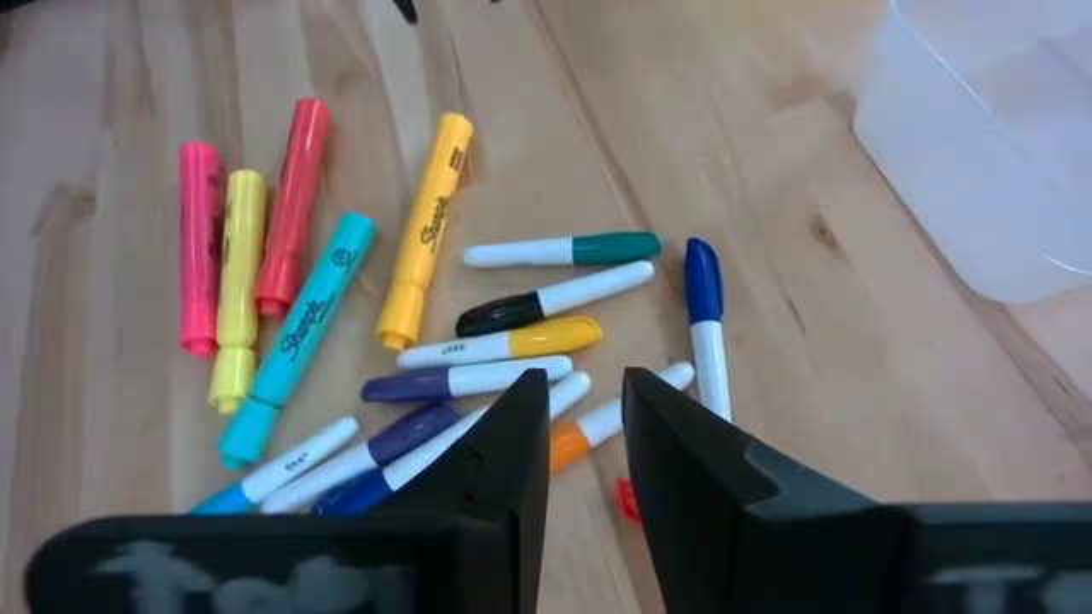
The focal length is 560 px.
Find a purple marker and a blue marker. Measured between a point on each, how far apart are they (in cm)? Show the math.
Purple marker: at (449, 382), depth ≈ 22.8 cm
Blue marker: at (248, 434), depth ≈ 22.6 cm
Gap across the image ≈ 8.5 cm
Depth gap = 22.8 - 22.6 = 0.2 cm
Total distance = √(gap across the image² + depth gap²) = √(8.5² + 0.2²) = 8.5 cm
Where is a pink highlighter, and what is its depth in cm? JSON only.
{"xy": [202, 167], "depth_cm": 28.6}
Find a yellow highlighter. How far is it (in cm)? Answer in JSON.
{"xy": [403, 307], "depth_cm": 23.8}
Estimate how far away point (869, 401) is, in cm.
21.3
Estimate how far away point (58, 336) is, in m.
0.278
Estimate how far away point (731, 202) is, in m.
0.254
